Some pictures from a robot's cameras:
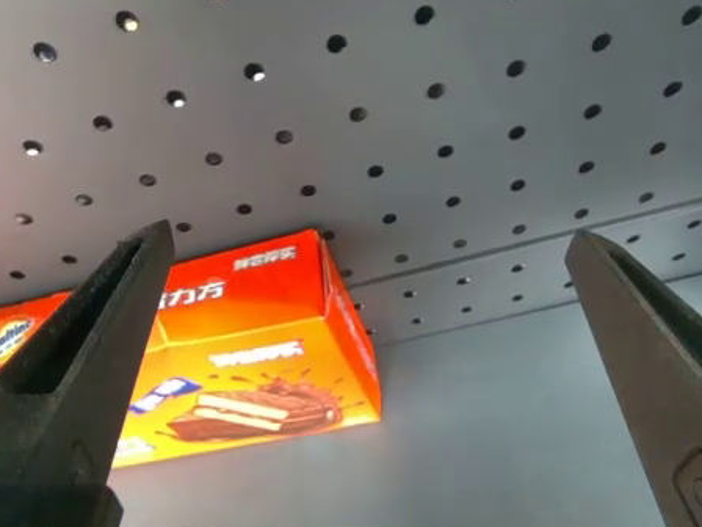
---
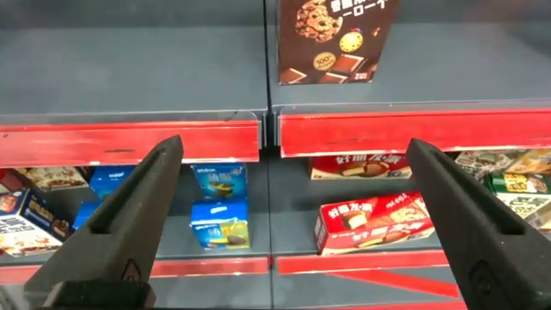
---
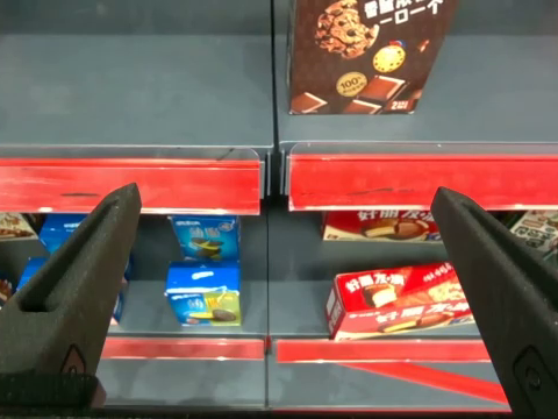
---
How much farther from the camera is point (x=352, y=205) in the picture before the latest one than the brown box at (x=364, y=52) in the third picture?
30.4 cm
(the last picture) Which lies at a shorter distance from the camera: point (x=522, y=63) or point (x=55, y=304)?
point (x=55, y=304)
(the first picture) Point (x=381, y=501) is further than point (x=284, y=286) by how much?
roughly 4.6 cm
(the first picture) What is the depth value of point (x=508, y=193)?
roughly 19.9 cm
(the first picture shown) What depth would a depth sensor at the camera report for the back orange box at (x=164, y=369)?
roughly 19.0 cm
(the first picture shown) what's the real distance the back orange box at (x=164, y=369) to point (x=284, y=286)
roughly 5.7 cm
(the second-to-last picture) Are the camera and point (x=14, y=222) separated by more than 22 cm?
yes
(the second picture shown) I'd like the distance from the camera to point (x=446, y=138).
roughly 27.2 cm
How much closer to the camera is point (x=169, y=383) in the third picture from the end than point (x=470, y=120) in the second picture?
6.5 cm
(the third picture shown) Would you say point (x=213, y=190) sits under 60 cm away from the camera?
yes
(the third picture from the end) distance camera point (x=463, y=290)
roughly 24.2 cm
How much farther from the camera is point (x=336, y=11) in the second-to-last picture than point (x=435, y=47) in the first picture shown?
6.9 cm
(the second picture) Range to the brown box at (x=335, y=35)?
roughly 23.6 cm
